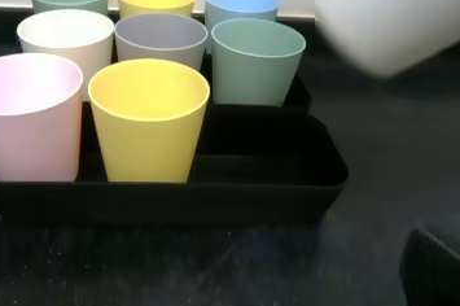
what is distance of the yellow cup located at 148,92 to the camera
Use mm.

294 mm

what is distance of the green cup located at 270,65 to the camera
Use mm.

329 mm

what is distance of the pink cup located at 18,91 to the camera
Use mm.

290 mm

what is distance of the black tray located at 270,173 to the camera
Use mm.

339 mm

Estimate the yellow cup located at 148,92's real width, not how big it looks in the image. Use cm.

6.4 cm

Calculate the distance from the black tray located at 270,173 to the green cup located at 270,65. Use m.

0.086 m

